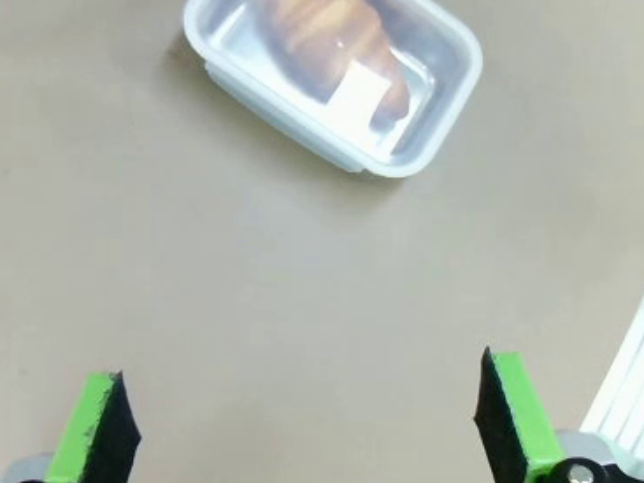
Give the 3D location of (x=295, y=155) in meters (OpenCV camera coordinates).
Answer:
(-0.019, -0.062, 0.455)

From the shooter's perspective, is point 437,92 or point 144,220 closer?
point 144,220

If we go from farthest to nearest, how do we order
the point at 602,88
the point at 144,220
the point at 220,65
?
the point at 602,88
the point at 144,220
the point at 220,65

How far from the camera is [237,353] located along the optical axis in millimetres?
429

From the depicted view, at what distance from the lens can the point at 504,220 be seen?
486 mm

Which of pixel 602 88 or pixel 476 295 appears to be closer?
pixel 476 295

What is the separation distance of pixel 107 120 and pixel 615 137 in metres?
0.423

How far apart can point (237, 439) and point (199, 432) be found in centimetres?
2.7

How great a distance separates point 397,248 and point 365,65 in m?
0.133

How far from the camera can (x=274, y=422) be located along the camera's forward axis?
1.404 feet

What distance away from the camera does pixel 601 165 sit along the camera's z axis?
0.514 metres

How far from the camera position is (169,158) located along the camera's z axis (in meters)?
0.434

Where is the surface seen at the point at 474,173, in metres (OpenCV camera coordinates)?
(0.119, -0.052, 0.485)

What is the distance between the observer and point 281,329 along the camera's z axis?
17.22 inches

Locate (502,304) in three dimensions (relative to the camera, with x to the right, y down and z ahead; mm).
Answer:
(138, 49, 476)

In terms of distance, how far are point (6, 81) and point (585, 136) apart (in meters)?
0.468

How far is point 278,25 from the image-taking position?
0.437 m

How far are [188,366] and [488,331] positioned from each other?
22.2 centimetres

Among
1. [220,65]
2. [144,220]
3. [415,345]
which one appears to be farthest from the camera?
[415,345]

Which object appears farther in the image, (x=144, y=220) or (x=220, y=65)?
(x=144, y=220)

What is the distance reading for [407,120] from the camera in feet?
1.566

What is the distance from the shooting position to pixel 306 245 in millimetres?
448

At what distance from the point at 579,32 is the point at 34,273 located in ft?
1.627
